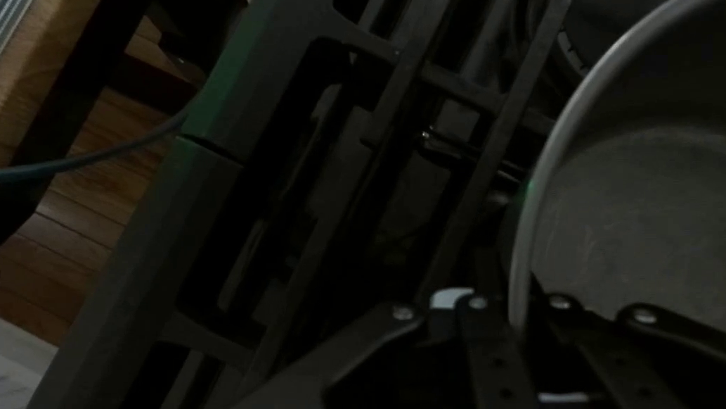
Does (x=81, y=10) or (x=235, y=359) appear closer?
(x=235, y=359)

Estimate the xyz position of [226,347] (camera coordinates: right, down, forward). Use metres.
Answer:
(-0.056, 0.059, 0.217)

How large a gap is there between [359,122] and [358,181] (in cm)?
4.6

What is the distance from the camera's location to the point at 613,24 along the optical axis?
10.98 inches

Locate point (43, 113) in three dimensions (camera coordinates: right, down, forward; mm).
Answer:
(-212, -60, 364)

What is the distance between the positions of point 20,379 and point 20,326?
0.734ft

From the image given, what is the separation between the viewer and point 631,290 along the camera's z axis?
18.7 cm

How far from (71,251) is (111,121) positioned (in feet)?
0.996

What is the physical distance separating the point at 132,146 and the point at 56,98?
0.055 m

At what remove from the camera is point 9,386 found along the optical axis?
0.950 m

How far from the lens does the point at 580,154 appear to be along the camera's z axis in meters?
0.190

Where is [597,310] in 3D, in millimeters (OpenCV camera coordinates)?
(88, 40, 186)

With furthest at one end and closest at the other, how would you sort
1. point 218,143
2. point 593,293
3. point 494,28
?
point 494,28 > point 218,143 > point 593,293

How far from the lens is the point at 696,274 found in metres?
0.188

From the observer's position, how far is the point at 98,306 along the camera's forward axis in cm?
21.8

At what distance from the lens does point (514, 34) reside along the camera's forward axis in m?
0.289

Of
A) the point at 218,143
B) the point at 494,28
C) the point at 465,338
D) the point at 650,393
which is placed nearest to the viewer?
the point at 650,393

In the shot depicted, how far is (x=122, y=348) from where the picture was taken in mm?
214

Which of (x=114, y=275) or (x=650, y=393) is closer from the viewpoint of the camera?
(x=650, y=393)

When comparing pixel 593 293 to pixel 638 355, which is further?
pixel 593 293

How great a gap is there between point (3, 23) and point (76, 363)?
0.221 metres

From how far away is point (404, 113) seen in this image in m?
0.232

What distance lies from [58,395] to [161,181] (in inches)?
3.71
